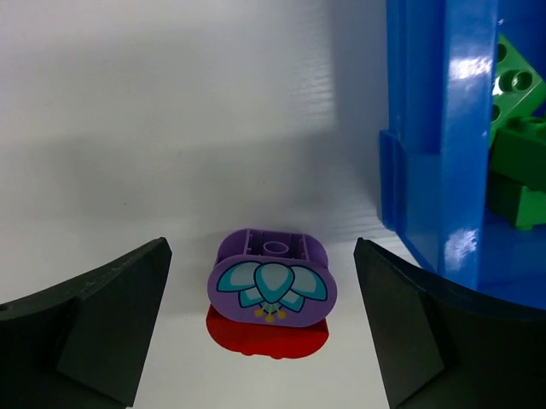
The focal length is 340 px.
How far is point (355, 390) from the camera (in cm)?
22.3
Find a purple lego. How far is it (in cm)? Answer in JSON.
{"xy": [270, 279], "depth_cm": 15.9}
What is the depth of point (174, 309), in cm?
20.1
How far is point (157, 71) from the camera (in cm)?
15.6
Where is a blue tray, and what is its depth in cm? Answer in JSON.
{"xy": [442, 40], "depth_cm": 8.7}
